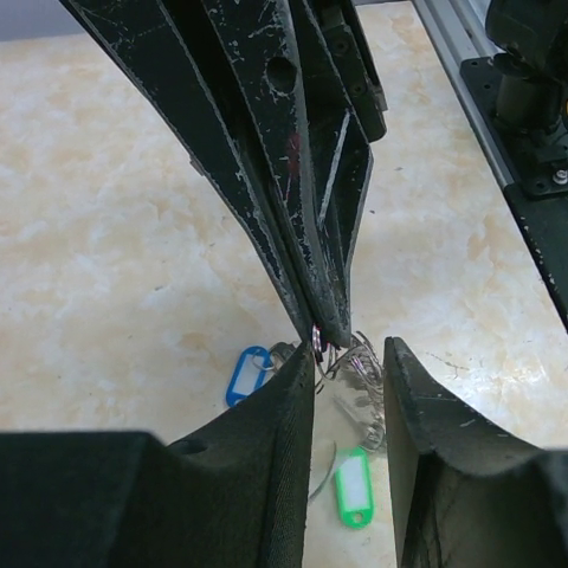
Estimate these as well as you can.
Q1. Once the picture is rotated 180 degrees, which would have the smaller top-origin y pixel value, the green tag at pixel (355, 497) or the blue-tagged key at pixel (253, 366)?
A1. The green tag

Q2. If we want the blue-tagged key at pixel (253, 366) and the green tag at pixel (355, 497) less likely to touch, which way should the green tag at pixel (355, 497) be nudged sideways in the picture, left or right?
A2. Right

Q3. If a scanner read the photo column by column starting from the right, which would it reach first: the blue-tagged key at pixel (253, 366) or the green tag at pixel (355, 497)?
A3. The green tag

